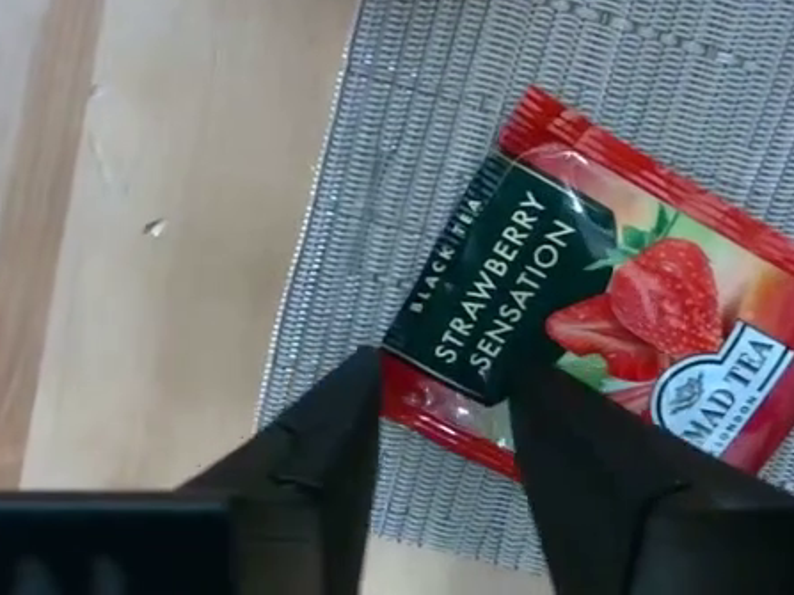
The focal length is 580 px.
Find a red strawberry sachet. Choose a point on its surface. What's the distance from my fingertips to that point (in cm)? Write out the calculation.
Where the fingertips would meet: pixel (457, 380), depth ≈ 11.0 cm
Red strawberry sachet: pixel (603, 274), depth ≈ 10.2 cm
Ahead = object depth - fingertip depth = 10.2 - 11.0 = -0.8 cm
Right of the fingertips ≈ 2.5 cm
Down from the fingertips ≈ -2.0 cm
Distance = √(ahead² + right² + down²) = √((-0.8)² + 2.5² + (-2.0)²) = 3.3 cm
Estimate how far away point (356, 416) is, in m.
0.077
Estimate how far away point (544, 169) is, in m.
0.100
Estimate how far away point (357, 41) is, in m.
0.097
